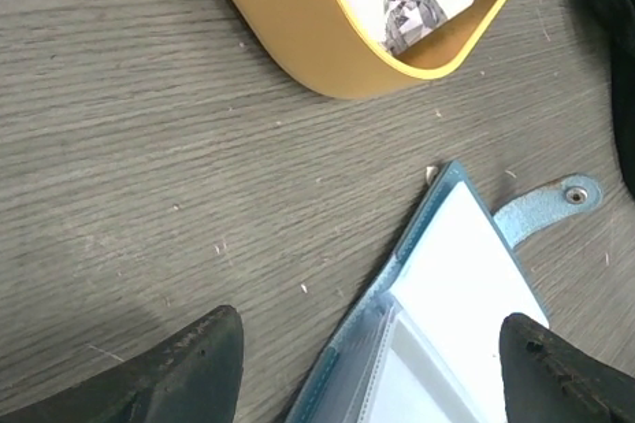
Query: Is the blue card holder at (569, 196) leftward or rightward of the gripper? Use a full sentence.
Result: To bring the tool in line with the blue card holder at (569, 196), nudge it right.
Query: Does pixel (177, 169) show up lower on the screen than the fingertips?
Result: No.
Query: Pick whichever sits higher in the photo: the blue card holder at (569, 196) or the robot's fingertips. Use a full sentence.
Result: The blue card holder at (569, 196) is higher in the photo.
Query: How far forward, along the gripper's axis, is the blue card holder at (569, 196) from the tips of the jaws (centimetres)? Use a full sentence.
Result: Ignoring sideways offset, the blue card holder at (569, 196) is ahead of the fingertips along the tool axis by 10.9 cm.
